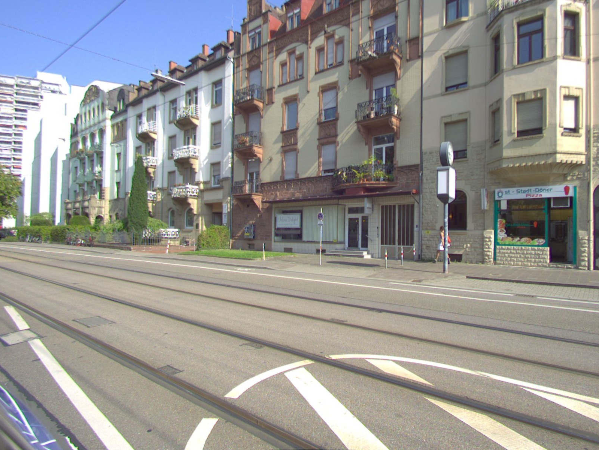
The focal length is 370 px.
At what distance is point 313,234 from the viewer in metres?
24.8

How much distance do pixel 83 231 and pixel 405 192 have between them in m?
35.8

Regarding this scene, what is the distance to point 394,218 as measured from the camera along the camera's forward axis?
21.0 metres

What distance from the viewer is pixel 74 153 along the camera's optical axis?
57.2 metres

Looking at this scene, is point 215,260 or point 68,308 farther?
point 215,260

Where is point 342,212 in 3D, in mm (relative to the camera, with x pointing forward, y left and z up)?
(23863, -2786, 757)

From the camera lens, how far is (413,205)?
20.2 metres

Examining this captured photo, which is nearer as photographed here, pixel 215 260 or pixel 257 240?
pixel 215 260

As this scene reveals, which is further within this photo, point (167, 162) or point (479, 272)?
point (167, 162)

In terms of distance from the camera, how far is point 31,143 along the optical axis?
78397mm

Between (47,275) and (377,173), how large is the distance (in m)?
15.9

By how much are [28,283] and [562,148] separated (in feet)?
63.3

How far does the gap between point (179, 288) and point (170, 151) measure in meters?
31.2

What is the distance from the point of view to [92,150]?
52001 mm

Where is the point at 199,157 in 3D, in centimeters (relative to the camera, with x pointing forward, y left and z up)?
(3359, 885, 584)

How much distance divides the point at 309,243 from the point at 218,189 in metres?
10.5

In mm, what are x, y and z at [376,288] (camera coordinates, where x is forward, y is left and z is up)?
(11230, -2347, -1859)

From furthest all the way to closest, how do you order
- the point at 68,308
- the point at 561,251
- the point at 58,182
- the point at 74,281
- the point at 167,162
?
the point at 58,182
the point at 167,162
the point at 561,251
the point at 74,281
the point at 68,308

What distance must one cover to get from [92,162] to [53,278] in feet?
149

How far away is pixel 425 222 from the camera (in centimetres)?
1952

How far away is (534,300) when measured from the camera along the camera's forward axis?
9.56 m

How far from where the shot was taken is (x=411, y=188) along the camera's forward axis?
20.1 meters

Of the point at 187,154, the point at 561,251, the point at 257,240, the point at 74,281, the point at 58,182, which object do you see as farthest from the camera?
the point at 58,182
